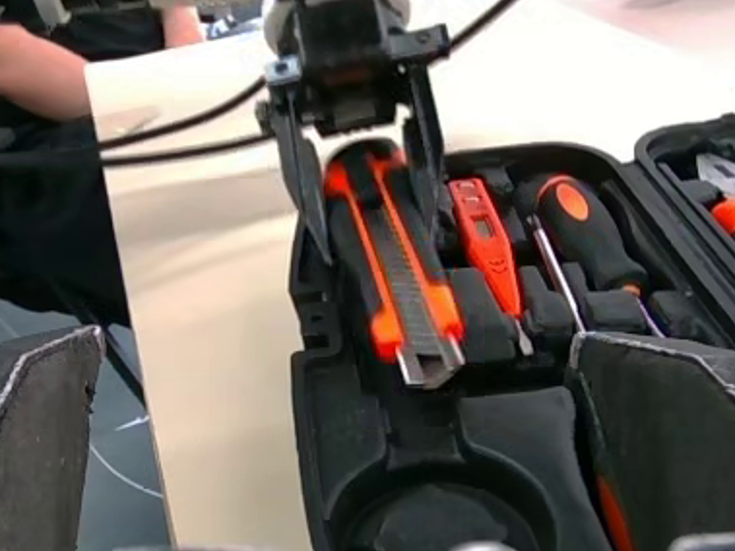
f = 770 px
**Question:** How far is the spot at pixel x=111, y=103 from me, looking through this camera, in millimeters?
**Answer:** 569 millimeters.

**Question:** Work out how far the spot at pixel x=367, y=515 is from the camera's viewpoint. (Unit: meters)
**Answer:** 0.207 meters.

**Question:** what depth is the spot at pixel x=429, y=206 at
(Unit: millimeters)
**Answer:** 280 millimeters.

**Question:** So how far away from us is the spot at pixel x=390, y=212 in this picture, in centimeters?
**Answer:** 27.9 centimeters.

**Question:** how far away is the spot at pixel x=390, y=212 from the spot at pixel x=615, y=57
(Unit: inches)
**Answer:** 13.2 inches.

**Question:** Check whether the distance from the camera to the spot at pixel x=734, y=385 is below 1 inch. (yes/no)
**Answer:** No.

